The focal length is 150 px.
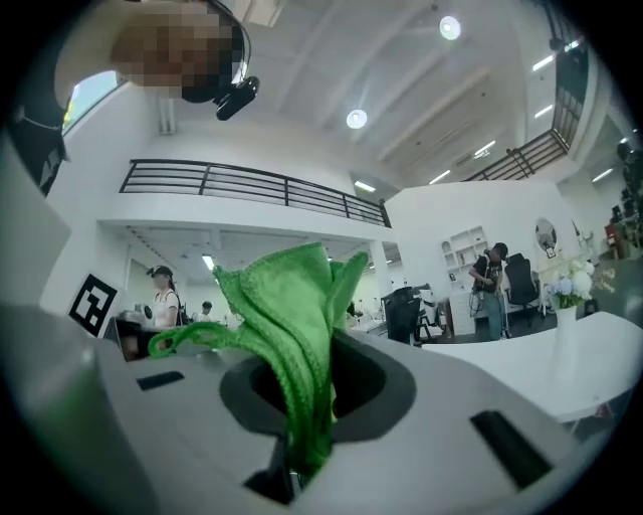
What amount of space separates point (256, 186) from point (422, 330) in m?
3.298

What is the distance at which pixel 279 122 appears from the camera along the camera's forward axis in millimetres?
3196

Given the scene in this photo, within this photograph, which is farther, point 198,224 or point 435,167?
point 435,167

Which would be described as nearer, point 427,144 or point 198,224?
point 198,224

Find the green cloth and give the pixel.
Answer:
(292,327)

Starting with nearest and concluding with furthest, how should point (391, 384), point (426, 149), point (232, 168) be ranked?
point (391, 384), point (232, 168), point (426, 149)

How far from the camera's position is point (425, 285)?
9.103ft

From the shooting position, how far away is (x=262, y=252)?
3.658 meters

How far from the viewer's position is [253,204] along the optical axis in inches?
83.23

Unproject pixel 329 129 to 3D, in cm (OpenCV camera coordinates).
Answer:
(24.4, -383.8, 382.6)

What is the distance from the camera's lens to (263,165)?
9.057ft

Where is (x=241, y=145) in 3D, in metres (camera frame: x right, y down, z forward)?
(-1.699, -2.359, 2.607)

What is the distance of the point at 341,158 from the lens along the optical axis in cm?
394.9

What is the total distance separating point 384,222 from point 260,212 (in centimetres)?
324.3

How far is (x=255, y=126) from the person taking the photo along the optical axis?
2.861 meters

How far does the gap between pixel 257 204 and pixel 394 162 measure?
561.2 centimetres

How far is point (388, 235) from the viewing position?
3.600 metres

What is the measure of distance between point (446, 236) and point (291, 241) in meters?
3.284
